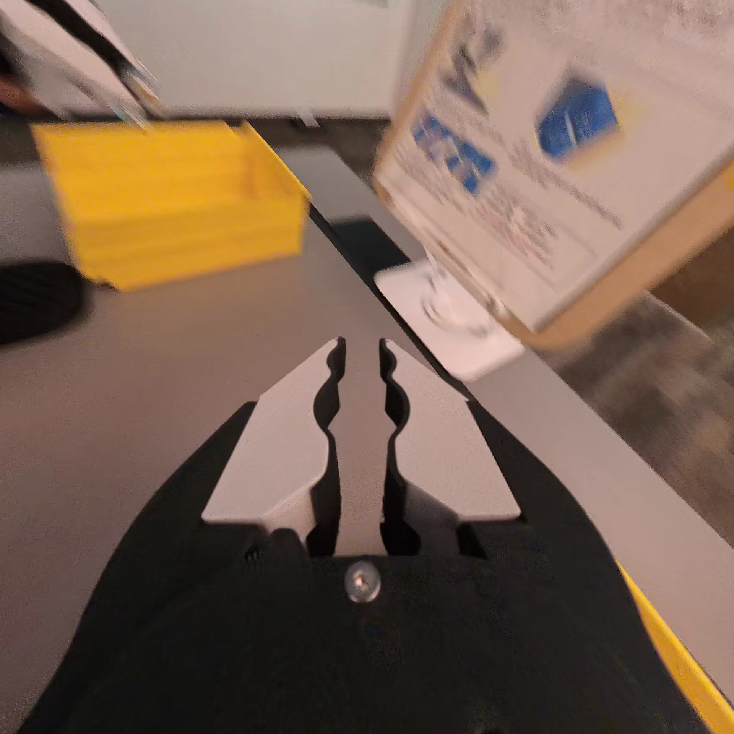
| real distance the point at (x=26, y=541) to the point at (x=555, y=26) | 62.0 centimeters |
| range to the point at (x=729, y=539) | 115.5 centimeters |
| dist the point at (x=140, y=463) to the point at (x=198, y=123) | 296.8 centimeters |
